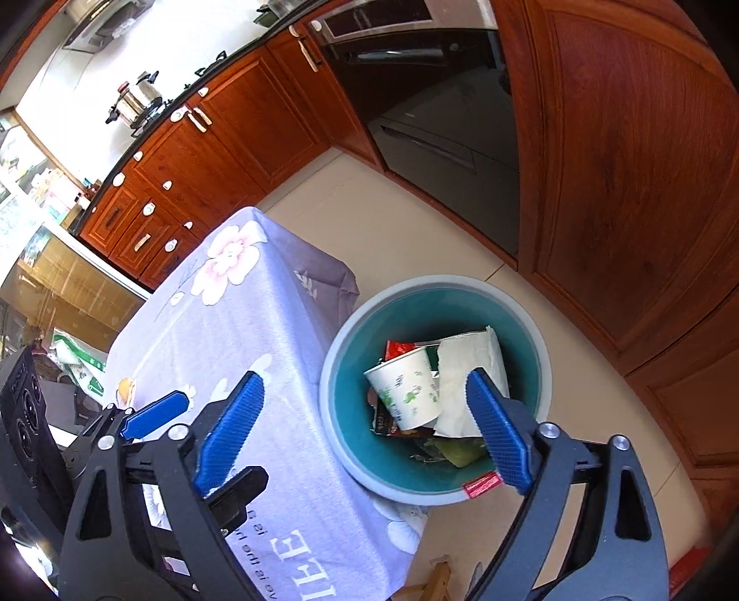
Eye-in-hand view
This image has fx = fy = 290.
Question: Need to know if pixel (261, 350) is further from the camera than pixel (210, 445). Reply YES or NO.
Answer: YES

Question: Does pixel (292, 64) lie beyond 33 centimetres of the camera? Reply YES or NO.
Answer: YES

Question: Find the depth of pixel (477, 102). Tell me briefly.
Answer: 34 centimetres from the camera.

Question: Of pixel (286, 203) and pixel (578, 301), which has the smaller depth? Answer in a sentence.
Answer: Pixel (578, 301) is in front.

Question: How far is pixel (441, 363) from me, looking through this camera? Tell me briefly.
Answer: 34 centimetres from the camera.

